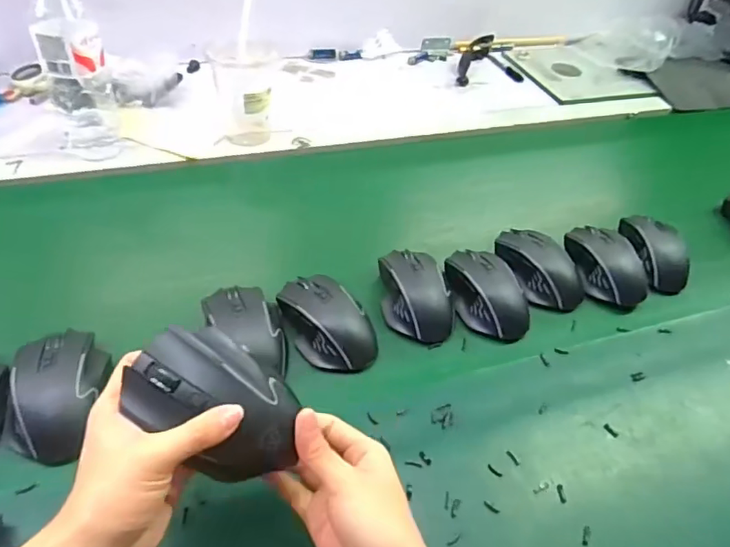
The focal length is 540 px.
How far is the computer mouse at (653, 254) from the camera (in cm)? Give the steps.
Endpoints: (634, 215), (678, 294)
Physical span: about 10.7 cm
Span in the image = sqrt((678 - 634)^2 + (294 - 215)^2) = 90 px
Depth = focal length * physical span / span in the image = 540 * 10.7 / 90 = 64.2 cm
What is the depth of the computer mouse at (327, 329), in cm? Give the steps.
Endpoints: (295, 279), (361, 371)
Physical span: about 11.1 cm
Span in the image = sqrt((361 - 295)^2 + (371 - 279)^2) = 113 px
Depth = focal length * physical span / span in the image = 540 * 11.1 / 113 = 53.0 cm
